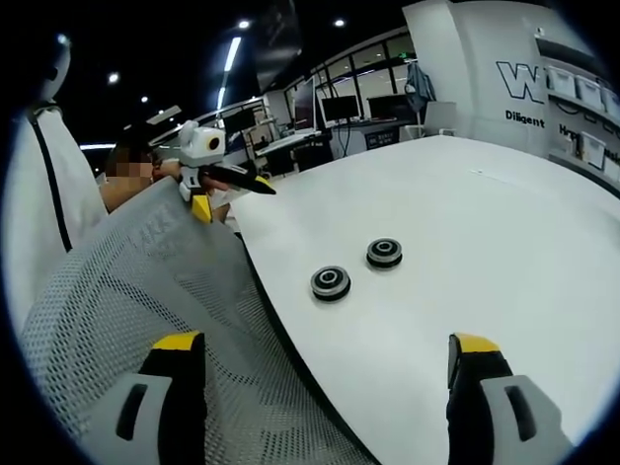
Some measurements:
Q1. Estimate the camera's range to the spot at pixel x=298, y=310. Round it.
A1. Depth: 22 cm.

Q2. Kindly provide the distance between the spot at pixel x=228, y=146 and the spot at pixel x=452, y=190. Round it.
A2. ~421 cm

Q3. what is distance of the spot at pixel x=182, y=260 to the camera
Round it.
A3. Around 21 cm.

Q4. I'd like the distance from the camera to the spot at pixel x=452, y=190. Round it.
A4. Depth: 36 cm.

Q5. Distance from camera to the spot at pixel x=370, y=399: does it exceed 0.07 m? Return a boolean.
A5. True

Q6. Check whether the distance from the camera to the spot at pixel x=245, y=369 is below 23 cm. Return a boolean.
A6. True

